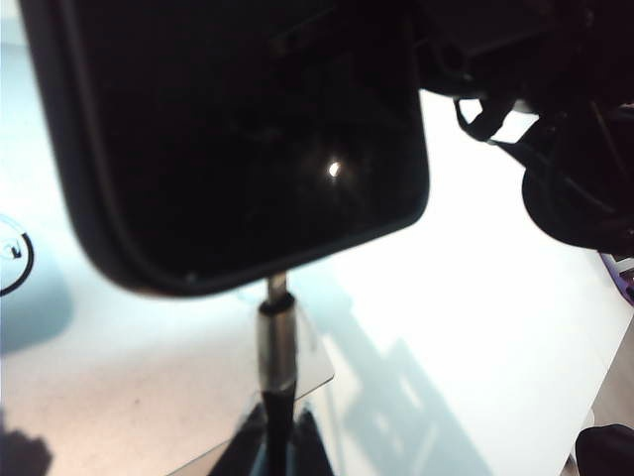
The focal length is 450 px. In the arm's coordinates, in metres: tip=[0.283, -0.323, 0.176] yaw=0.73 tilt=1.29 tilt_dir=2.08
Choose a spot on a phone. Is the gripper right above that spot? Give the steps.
Phone: at (239, 141)
Where the gripper would land: below the image
Gap right in the image ≈ -0.039 m
Gap up in the image ≈ 0.018 m
Image right, in the arm's axes = (cos(yaw), sin(yaw)) = (cos(0.73), sin(0.73)) = (0.745, 0.667)
Image up, in the arm's axes = (-sin(yaw), cos(yaw)) = (-0.667, 0.745)
Move = gap right × image right + gap up × image up = -0.039 × (0.745, 0.667) + 0.018 × (-0.667, 0.745) = (-0.041, -0.013) m
Target = tip + move = (0.283, -0.323) + (-0.041, -0.013) = (0.242, -0.336) m
Length of the move = √((-0.041)² + (-0.013)²) = 0.043 m
Lined up (within 0.02 m)? 0.043 ≥ 0.02, so no
